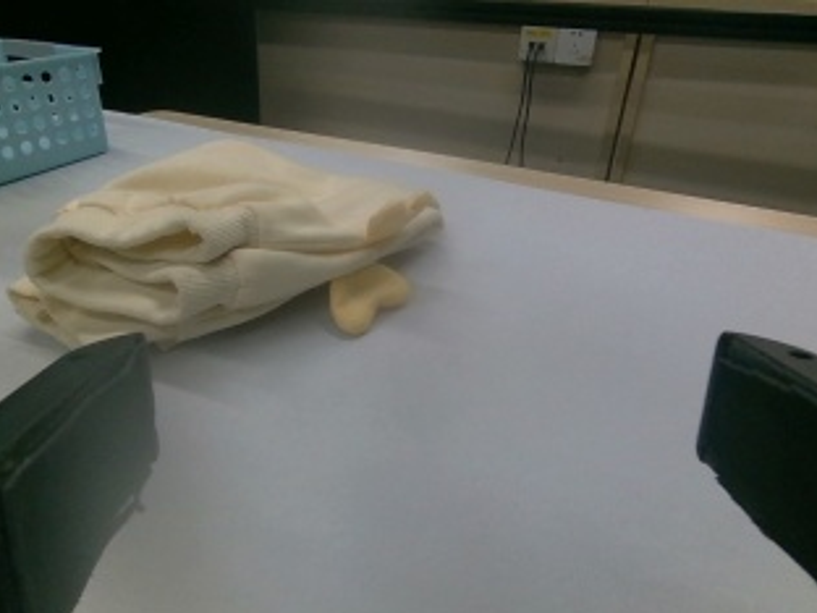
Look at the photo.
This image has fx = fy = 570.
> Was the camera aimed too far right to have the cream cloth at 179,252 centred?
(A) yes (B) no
(A) yes
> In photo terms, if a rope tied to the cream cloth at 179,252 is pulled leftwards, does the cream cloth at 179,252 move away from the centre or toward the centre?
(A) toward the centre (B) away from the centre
(B) away from the centre
